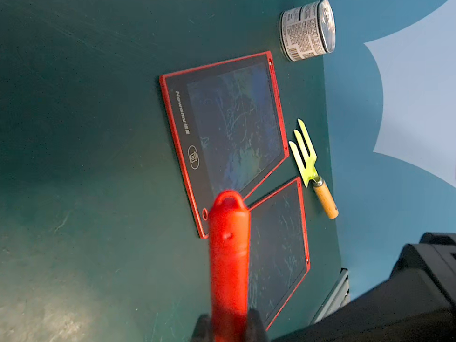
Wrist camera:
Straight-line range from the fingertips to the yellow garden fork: 44.3 cm.
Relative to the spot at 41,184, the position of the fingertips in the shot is lower.
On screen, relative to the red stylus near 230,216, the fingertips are lower.
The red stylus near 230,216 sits 3.9 cm from the gripper's fingertips.
